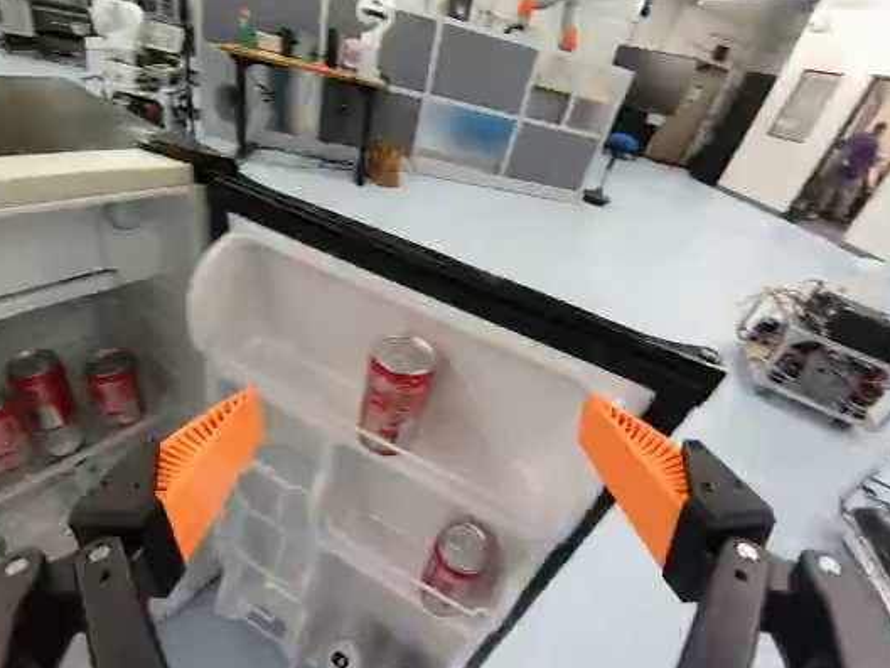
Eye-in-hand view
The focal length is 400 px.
i need the depth for the red soda can at (115, 393)
A rough figure will do. Answer: 54 centimeters
How far does the red soda can at (115, 393) extend at its longest? A rough figure will do. Answer: 11 centimeters
